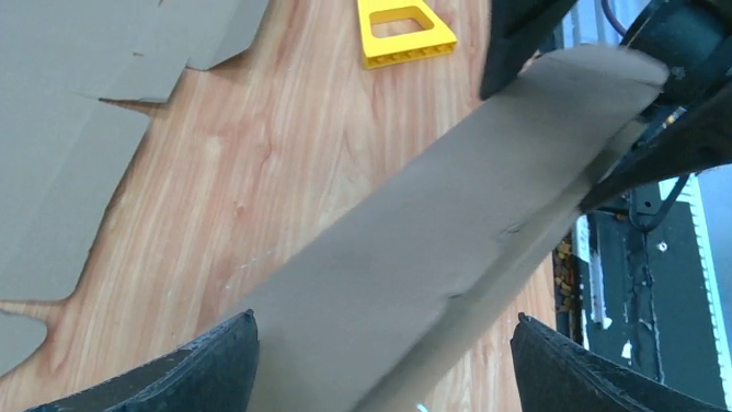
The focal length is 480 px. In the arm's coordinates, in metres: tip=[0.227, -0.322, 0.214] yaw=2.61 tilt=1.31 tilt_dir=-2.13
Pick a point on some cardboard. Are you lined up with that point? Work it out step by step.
Cardboard: pixel (376, 307)
Going straight down, the gripper lands at: (384, 324)
Gap right in the picture ~ -0.002 m
Gap up in the picture ~ 0.007 m
Picture right, in the arm's axes = (cos(yaw), sin(yaw)) = (cos(2.61), sin(2.61)) = (-0.862, 0.507)
Picture up, in the arm's axes = (-sin(yaw), cos(yaw)) = (-0.507, -0.862)
Move = gap right * picture right + gap up * picture up = -0.002 * (-0.862, 0.507) + 0.007 * (-0.507, -0.862) = (-0.002, -0.007) m
Goal = tip + move = (0.227, -0.322) + (-0.002, -0.007) = (0.225, -0.329) m
Distance to move = sqrt((-0.002)**2 + (-0.007)**2) = 0.007 m
Lined up (within 0.02 m)? 0.007 < 0.02, so yes
